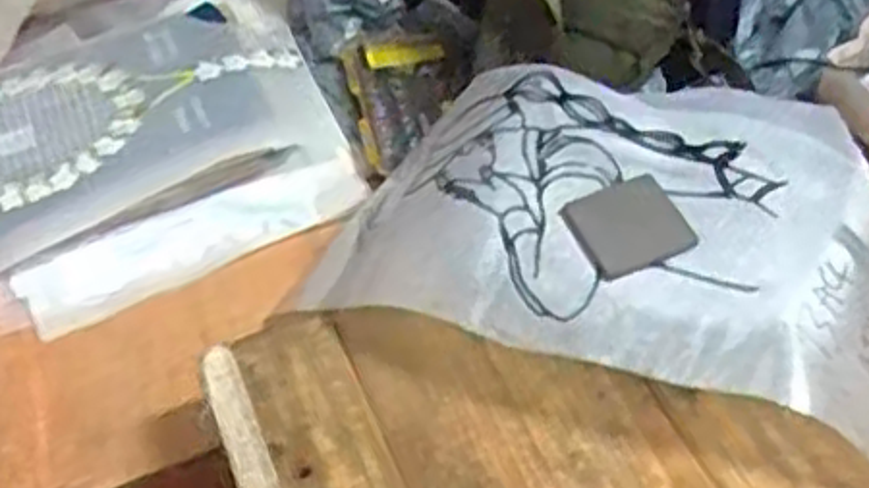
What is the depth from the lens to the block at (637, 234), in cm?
80.7
